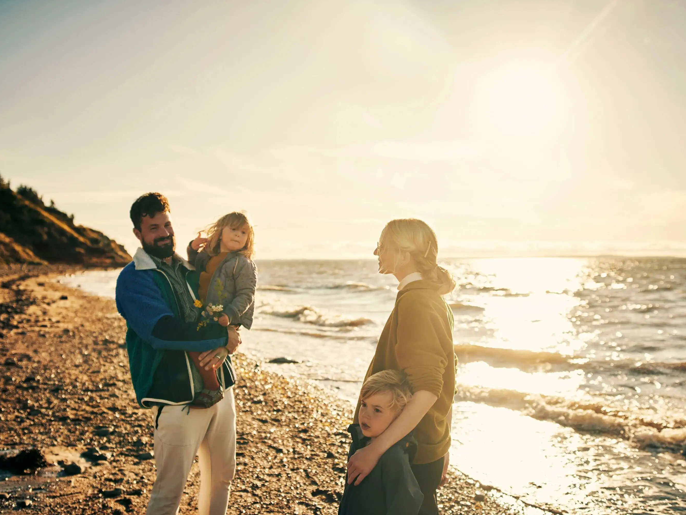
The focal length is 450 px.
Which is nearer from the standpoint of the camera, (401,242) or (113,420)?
(401,242)

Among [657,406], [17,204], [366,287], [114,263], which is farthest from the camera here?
[114,263]

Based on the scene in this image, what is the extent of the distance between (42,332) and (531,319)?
21973 millimetres

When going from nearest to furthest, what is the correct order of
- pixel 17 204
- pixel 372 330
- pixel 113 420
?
1. pixel 113 420
2. pixel 372 330
3. pixel 17 204

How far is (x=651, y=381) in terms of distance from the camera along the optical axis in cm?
1134

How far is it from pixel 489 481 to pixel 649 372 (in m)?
9.52

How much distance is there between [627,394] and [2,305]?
69.7 feet

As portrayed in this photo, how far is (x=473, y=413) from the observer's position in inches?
326

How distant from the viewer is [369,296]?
36.9m

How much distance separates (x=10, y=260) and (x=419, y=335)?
62.0 meters

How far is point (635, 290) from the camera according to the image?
4084 centimetres

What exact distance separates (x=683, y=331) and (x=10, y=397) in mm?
22960

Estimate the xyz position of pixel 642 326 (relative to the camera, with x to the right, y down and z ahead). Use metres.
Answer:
(13.59, 3.12, 20.52)

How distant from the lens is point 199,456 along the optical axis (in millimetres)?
3153

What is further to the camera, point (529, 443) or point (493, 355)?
point (493, 355)

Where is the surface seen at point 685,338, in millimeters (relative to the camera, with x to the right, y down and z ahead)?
(13003, 3094, 17176)

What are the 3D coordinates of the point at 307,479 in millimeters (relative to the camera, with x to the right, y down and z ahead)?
(-394, 2480, 5066)

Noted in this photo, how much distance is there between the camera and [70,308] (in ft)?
63.6

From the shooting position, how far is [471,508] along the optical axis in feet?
15.3

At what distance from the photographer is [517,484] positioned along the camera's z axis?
5.33m

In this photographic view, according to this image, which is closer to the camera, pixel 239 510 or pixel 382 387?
pixel 382 387

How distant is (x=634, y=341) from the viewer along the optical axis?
16807 millimetres

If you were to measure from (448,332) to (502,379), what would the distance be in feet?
31.9
